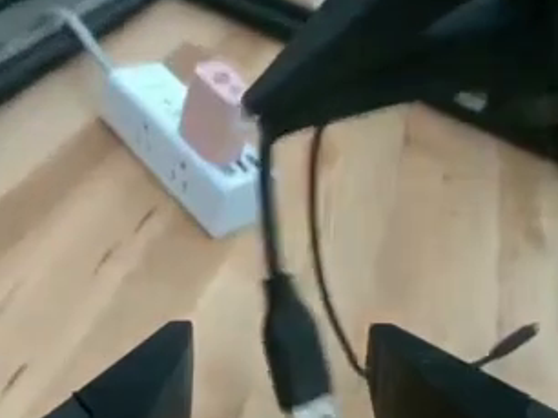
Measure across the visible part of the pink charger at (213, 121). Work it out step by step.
Real size ≈ 5.8 cm
Opposite edges: (213, 61), (213, 161)
Size in the image = 161 − 61 = 100 px
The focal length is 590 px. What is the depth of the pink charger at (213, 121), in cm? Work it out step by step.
Distance = focal length × real size / size in the image = 590 × 5.8 / 100 = 34.2 cm
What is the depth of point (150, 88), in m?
0.395
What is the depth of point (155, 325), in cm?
31.1
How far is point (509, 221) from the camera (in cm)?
47.6
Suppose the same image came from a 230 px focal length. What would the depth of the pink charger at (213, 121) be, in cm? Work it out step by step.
Distance = focal length × real size / size in the image = 230 × 5.8 / 100 = 13.3 cm
